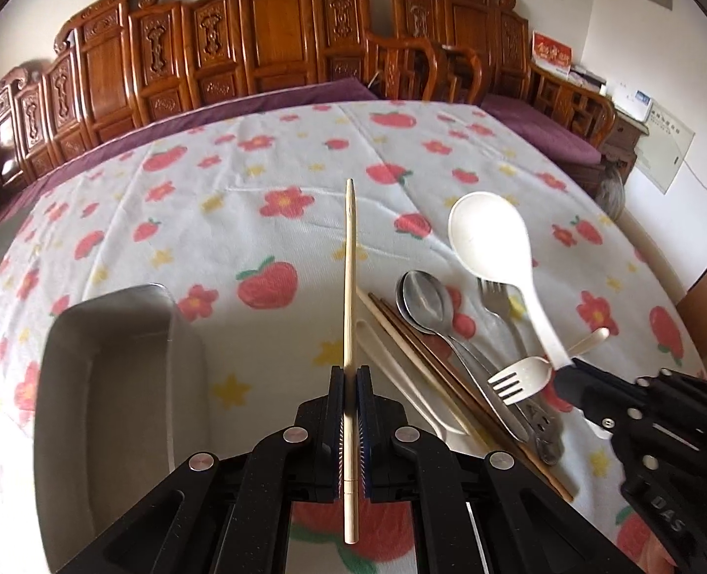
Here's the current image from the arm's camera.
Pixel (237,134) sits 16.5 inches from the camera.
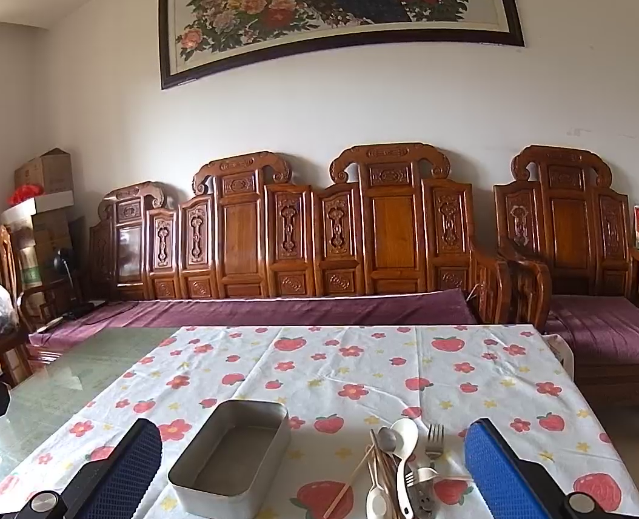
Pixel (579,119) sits 53.1 inches from the camera.
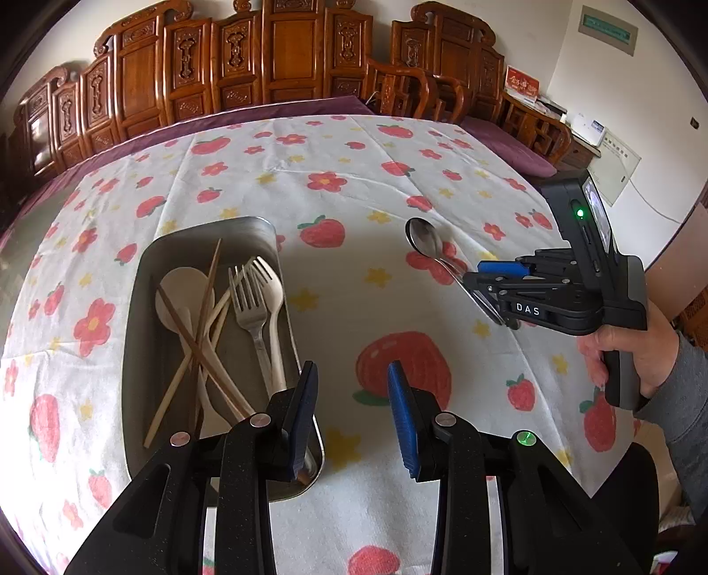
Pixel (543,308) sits 6.1 inches from the camera.
